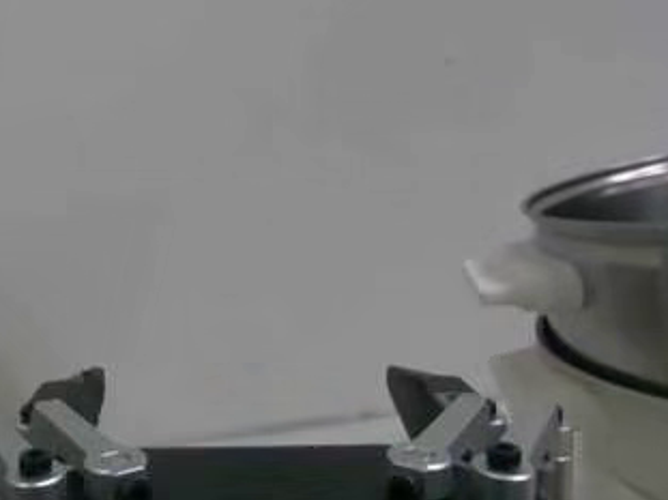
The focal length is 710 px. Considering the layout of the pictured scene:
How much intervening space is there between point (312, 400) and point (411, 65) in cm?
33.8

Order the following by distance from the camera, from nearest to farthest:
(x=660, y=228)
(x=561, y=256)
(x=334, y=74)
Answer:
(x=660, y=228) < (x=561, y=256) < (x=334, y=74)

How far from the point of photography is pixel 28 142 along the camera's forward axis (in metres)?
0.671

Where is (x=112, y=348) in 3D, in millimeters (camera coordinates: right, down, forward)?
(-228, 102, 706)

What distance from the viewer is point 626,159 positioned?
692 millimetres

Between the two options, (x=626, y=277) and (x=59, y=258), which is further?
(x=59, y=258)

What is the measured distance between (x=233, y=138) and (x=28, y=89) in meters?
0.214

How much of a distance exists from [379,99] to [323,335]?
23.4 cm

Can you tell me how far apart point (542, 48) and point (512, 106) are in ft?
0.189

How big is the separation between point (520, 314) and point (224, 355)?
287mm

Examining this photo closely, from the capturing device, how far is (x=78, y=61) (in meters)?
0.660

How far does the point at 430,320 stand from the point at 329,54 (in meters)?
0.272

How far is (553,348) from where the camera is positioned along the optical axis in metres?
0.394

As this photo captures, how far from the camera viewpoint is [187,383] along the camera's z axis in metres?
0.713

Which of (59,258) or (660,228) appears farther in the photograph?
(59,258)

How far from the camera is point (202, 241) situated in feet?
2.268

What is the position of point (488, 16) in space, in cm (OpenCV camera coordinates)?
(13.8, -21.5, 66.9)

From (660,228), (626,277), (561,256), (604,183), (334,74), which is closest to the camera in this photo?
(660,228)

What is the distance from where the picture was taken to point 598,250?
0.336 m

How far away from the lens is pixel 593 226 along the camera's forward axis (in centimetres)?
33.0

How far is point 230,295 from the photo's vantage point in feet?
2.298

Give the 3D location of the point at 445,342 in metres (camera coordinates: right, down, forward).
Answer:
(0.103, 0.088, 0.713)

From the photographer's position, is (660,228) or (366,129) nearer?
(660,228)
